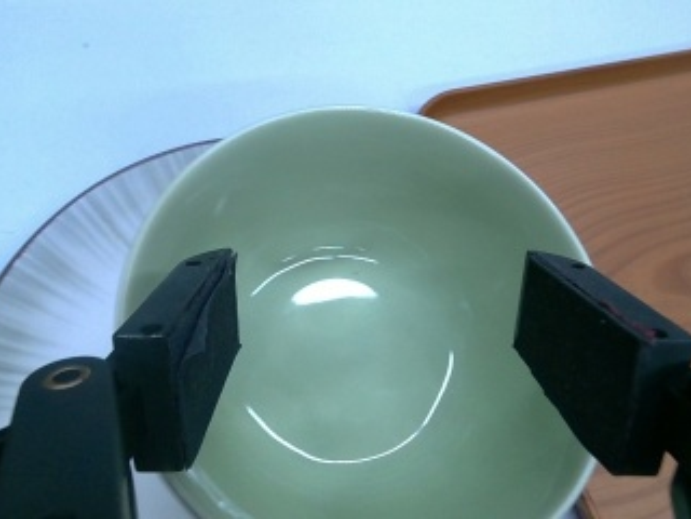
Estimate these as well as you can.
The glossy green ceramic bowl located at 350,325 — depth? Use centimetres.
17.9 cm
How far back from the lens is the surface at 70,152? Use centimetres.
19.7 cm
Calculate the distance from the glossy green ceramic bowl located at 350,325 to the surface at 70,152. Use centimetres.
14.1 cm
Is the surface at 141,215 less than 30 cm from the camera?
yep
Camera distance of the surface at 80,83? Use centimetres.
21.2 cm
